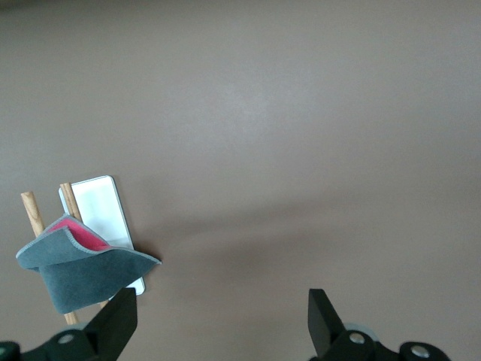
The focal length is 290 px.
Looking down the gripper's axis, the fingertips are behind the towel at pixel (84, 271) by 10.9 in.
Relative to my fingers, the towel at pixel (84, 271) is on my left.
